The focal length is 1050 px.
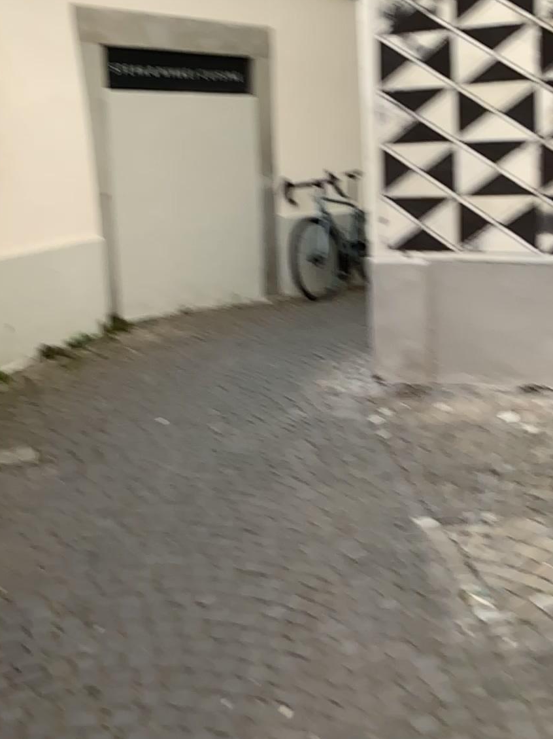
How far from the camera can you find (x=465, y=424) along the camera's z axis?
186 inches

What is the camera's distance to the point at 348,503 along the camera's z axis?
3.96 meters

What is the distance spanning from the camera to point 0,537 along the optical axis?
371 centimetres

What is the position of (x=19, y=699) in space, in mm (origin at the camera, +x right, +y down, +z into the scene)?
(-636, 818, 2727)

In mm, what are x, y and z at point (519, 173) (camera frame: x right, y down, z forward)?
(1141, -914, 4800)

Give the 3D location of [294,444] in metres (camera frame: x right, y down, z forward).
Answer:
(0.08, 0.32, 4.61)

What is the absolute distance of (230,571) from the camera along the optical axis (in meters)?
3.42

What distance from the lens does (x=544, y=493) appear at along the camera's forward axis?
12.8ft

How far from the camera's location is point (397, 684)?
9.13 ft

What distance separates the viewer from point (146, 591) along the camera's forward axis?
329 cm

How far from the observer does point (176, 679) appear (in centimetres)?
280

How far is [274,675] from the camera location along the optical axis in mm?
2829
